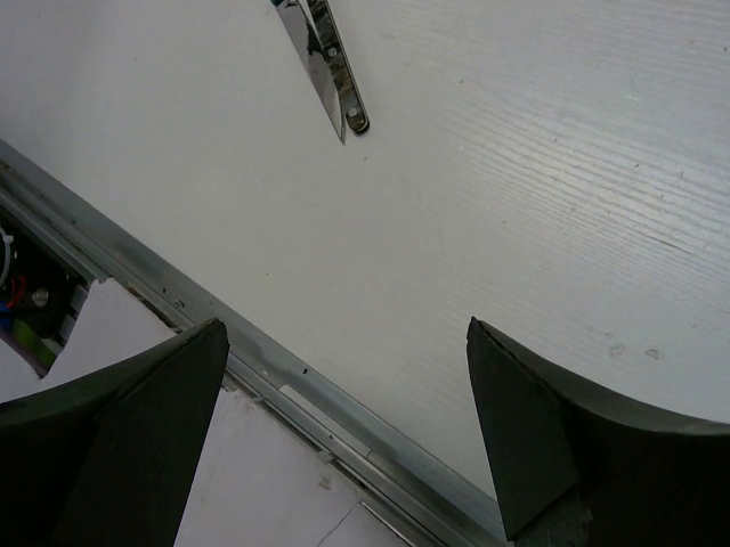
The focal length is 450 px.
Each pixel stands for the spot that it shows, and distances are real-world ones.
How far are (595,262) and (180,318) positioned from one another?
11.32 inches

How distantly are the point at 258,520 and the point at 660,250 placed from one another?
283mm

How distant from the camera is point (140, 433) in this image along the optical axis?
0.303 ft

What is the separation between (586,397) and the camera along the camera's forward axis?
83 millimetres

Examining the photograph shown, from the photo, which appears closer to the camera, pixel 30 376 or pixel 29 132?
pixel 30 376

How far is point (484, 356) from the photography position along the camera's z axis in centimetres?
12.8

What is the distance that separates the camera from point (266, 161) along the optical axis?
314 mm

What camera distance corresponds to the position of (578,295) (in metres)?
0.224

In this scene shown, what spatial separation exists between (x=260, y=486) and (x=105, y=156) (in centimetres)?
31.2

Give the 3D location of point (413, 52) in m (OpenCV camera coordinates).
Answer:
(0.029, -0.139, 0.271)

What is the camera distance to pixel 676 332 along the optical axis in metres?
0.205

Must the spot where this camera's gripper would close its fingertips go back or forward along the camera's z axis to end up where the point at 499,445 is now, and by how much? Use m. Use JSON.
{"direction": "back", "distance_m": 0.034}

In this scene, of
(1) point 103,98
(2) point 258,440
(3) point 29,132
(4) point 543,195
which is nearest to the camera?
(4) point 543,195

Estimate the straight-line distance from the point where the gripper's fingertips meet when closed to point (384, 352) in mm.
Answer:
122

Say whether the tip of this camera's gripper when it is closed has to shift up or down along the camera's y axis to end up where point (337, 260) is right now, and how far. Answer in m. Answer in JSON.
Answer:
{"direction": "up", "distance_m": 0.029}

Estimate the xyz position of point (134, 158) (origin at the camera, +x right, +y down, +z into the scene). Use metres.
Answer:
(-0.196, -0.103, 0.376)

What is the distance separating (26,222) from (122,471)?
469mm

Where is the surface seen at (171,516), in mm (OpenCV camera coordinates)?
(-47, 58, 108)

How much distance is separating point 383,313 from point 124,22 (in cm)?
35.8

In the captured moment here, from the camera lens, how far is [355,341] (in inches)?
10.87

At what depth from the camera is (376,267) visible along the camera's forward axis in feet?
0.894

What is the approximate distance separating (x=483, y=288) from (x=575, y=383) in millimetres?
154

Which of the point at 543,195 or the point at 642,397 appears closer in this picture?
the point at 642,397

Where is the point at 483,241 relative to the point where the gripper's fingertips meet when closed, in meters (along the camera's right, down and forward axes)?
(0.071, -0.038, 0.096)

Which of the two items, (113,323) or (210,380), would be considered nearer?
(210,380)

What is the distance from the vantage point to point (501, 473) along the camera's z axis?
11.3 centimetres

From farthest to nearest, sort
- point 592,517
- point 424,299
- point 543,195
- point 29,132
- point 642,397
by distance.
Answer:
point 29,132, point 424,299, point 543,195, point 642,397, point 592,517
